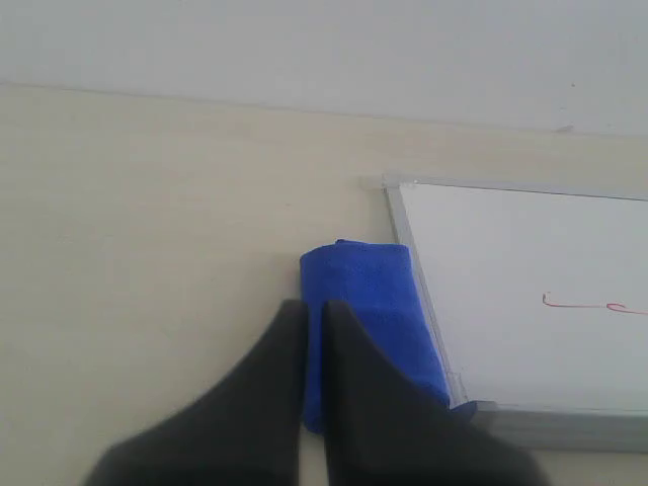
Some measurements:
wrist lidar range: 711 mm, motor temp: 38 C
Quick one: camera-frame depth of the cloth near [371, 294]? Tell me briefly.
The cloth near [371, 294] sits 361 mm from the camera.
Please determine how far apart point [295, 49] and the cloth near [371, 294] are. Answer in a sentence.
Taking depth into account, point [295, 49] and the cloth near [371, 294] are 409 mm apart.
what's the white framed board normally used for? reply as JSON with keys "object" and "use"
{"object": "whiteboard", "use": "writing or drawing with dry-erase markers"}
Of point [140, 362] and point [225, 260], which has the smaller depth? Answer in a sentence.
Checking point [140, 362] against point [225, 260], the one with less depth is point [140, 362].
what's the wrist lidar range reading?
711 mm
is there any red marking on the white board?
Yes, there's a thin red line drawn on it.
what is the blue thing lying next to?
It's lying on the table next to the left edge of the white board.
